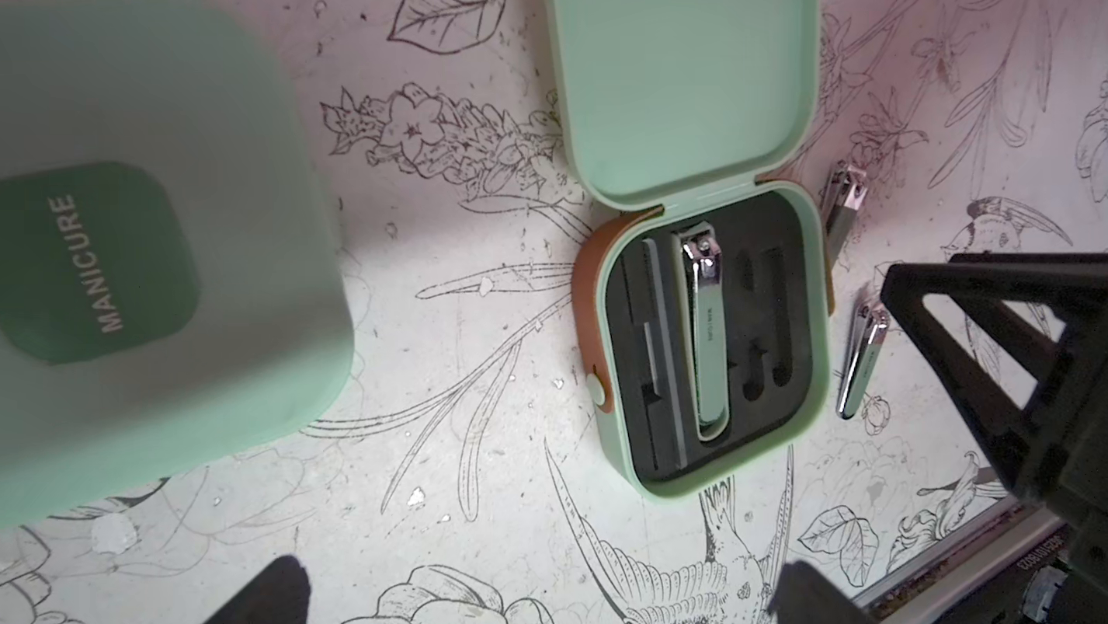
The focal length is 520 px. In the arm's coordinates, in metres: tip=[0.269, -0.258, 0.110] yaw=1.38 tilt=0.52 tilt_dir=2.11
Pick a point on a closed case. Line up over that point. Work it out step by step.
Closed case: pixel (66, 255)
Going straight down, the gripper lands at: (436, 411)
Error right in the picture ≈ -0.088 m
Error up in the picture ≈ 0.055 m
Picture right, in the arm's axes = (cos(yaw), sin(yaw)) = (cos(1.38), sin(1.38)) = (0.190, 0.982)
Picture up, in the arm's axes = (-sin(yaw), cos(yaw)) = (-0.982, 0.190)
Move = error right × picture right + error up × picture up = -0.088 × (0.190, 0.982) + 0.055 × (-0.982, 0.190) = (-0.071, -0.076) m
Target = tip + move = (0.269, -0.258) + (-0.071, -0.076) = (0.198, -0.334) m
Distance to move = √((-0.071)² + (-0.076)²) = 0.104 m
Lined up before the move (within 0.02 m)? 0.104 ≥ 0.02, so no
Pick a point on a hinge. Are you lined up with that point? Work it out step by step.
Hinge: pixel (775, 183)
Going straight down, the gripper lands at: (436, 411)
Error right in the picture ≈ 0.131 m
Error up in the picture ≈ 0.076 m
Picture right, in the arm's axes = (cos(yaw), sin(yaw)) = (cos(1.38), sin(1.38)) = (0.190, 0.982)
Picture up, in the arm's axes = (-sin(yaw), cos(yaw)) = (-0.982, 0.190)
Move = error right × picture right + error up × picture up = 0.131 × (0.190, 0.982) + 0.076 × (-0.982, 0.190) = (-0.050, 0.143) m
Target = tip + move = (0.269, -0.258) + (-0.050, 0.143) = (0.219, -0.115) m
Distance to move = √((-0.050)² + 0.143²) = 0.151 m
Lined up (within 0.02 m)? 0.151 ≥ 0.02, so no
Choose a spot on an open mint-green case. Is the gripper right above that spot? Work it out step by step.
Open mint-green case: pixel (805, 353)
Going straight down, the gripper lands at: (436, 411)
Error right in the picture ≈ 0.160 m
Error up in the picture ≈ 0.008 m
Picture right, in the arm's axes = (cos(yaw), sin(yaw)) = (cos(1.38), sin(1.38)) = (0.190, 0.982)
Picture up, in the arm's axes = (-sin(yaw), cos(yaw)) = (-0.982, 0.190)
Move = error right × picture right + error up × picture up = 0.160 × (0.190, 0.982) + 0.008 × (-0.982, 0.190) = (0.023, 0.159) m
Target = tip + move = (0.269, -0.258) + (0.023, 0.159) = (0.292, -0.099) m
Distance to move = √(0.023² + 0.159²) = 0.161 m
Lined up (within 0.02 m)? 0.161 ≥ 0.02, so no
